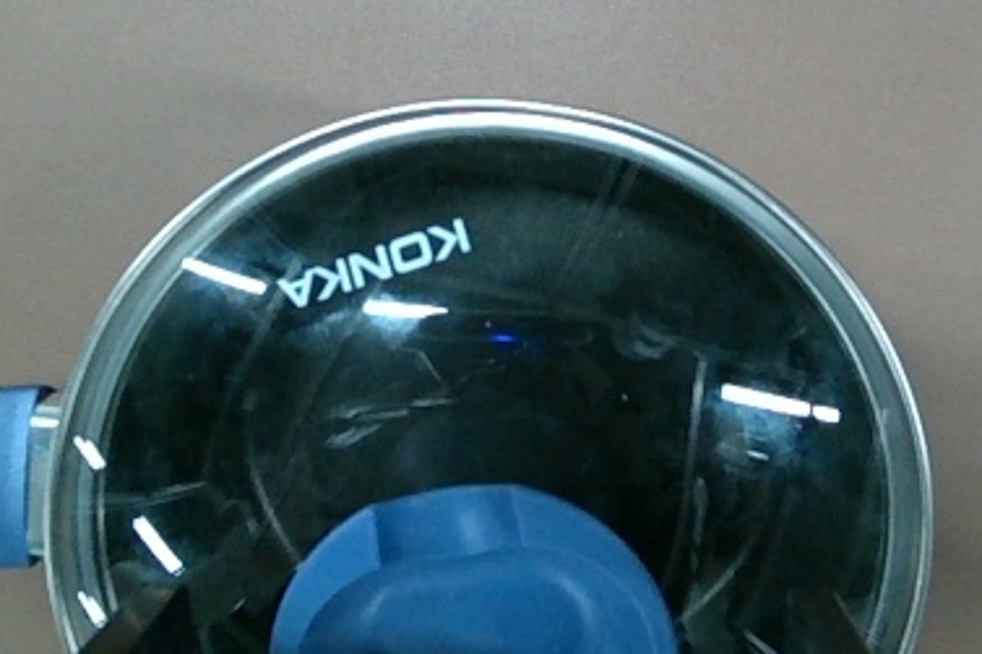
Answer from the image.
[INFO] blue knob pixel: (477, 639)
